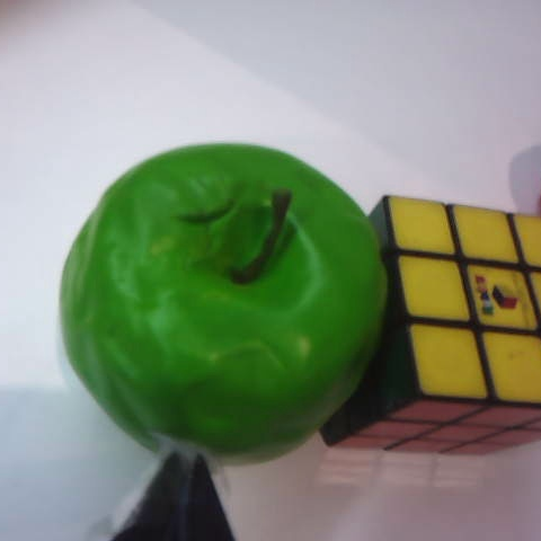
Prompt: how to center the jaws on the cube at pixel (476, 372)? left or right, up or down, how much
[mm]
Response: Correction is 65 mm right and 1 mm up.

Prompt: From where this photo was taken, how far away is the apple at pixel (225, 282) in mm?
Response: I'd estimate 108 mm.

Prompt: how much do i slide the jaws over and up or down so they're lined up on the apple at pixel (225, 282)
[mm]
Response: Approximately 7 mm right and 25 mm up.

